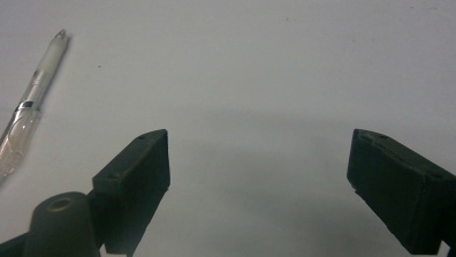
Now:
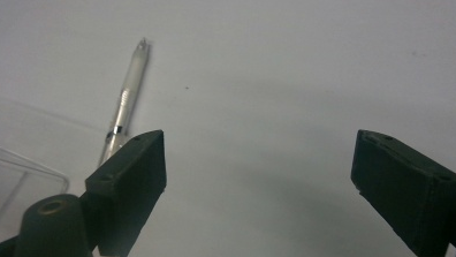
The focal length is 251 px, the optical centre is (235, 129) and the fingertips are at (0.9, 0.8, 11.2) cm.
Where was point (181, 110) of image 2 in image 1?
[92, 85]
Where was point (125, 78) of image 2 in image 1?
[40, 62]
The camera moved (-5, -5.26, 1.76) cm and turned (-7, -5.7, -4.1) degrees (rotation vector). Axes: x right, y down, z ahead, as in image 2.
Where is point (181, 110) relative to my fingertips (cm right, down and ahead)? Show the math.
Match in image 1: (92, 85)
Lens distortion: small
Corrected for the turn = (92, 85) rotated by (7, 5.7, 4.1) degrees = (124, 46)
Parallax in y = 46 - 110 = -64 px
Pixels from centre = 46 - 129 = -83 px
Depth = (focal length * move down - pixels from centre * move ahead) / parallax = (251 * (-5.26) - (-83) * 1.76) / (-64) = (-1320.26 - (-146.08)) / (-64) = -1174.18 / (-64) = 18.3 cm
Right of the camera = (x - centre x) * depth / focal length = (181 - 235) * 18.3 / 251 = -3.9 cm
Down from the camera = (y - centre y) * depth / focal length = (110 - 129) * 18.3 / 251 = -1.4 cm
From the fingertips = (right, down, depth) - fingertips = (-3.9, -1.4, 18.3) - (0.9, 0.8, 11.2) = (-4.8, -2.2, 7.1) cm
Between the fingers? no
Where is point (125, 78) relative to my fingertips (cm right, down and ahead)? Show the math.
Match in image 1: (40, 62)
Lens distortion: small
Corrected for the turn = (40, 62) rotated by (7, 5.7, 4.1) degrees = (76, 21)
Parallax in y = 21 - 78 = -57 px
Pixels from centre = 21 - 129 = -108 px
Depth = (focal length * move down - pixels from centre * move ahead) / parallax = (251 * (-5.26) - (-108) * 1.76) / (-57) = (-1320.26 - (-190.08)) / (-57) = -1130.18 / (-57) = 19.8 cm
Right of the camera = (x - centre x) * depth / focal length = (125 - 235) * 19.8 / 251 = -8.7 cm
Down from the camera = (y - centre y) * depth / focal length = (78 - 129) * 19.8 / 251 = -4.0 cm
From the fingertips = (right, down, depth) - fingertips = (-8.7, -4.0, 19.8) - (0.9, 0.8, 11.2) = (-9.6, -4.8, 8.6) cm
Between the fingers? no
